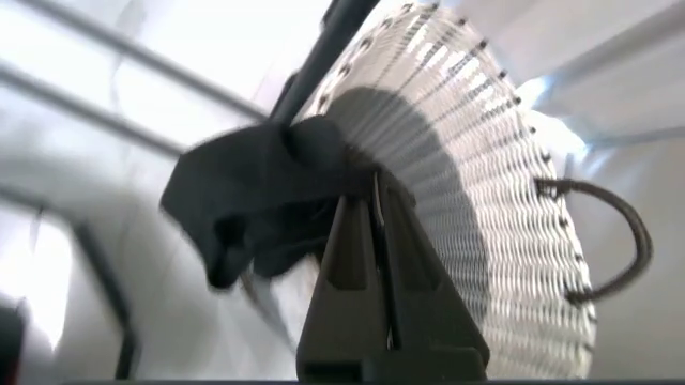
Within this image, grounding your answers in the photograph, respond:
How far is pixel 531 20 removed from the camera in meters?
0.722

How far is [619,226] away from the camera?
0.913 meters

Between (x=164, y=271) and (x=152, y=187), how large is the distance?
155mm

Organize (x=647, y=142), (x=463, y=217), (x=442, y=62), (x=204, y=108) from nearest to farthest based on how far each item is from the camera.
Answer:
(x=442, y=62) → (x=463, y=217) → (x=204, y=108) → (x=647, y=142)

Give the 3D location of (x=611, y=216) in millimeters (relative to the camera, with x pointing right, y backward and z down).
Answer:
(742, -936, 74)

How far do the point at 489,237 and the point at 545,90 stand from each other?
0.600 m

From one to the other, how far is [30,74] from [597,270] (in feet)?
4.344

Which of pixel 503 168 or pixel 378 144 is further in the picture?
pixel 378 144

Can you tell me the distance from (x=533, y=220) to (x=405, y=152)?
22.5cm

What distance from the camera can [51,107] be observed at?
0.593 metres

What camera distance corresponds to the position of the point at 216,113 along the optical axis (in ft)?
2.275

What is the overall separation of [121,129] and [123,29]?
0.195 meters

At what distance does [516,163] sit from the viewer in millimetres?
431

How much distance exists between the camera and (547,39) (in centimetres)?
74.6

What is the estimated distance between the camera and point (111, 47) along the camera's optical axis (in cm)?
63.8

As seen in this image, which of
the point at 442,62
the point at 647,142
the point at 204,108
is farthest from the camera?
the point at 647,142

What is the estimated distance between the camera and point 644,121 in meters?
0.865

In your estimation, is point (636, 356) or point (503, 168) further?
point (636, 356)

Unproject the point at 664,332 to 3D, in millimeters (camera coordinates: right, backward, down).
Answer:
(714, -754, 315)

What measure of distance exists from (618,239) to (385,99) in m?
0.815

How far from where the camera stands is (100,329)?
584mm

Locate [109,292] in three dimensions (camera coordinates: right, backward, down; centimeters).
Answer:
(-39.9, -59.4, 17.9)
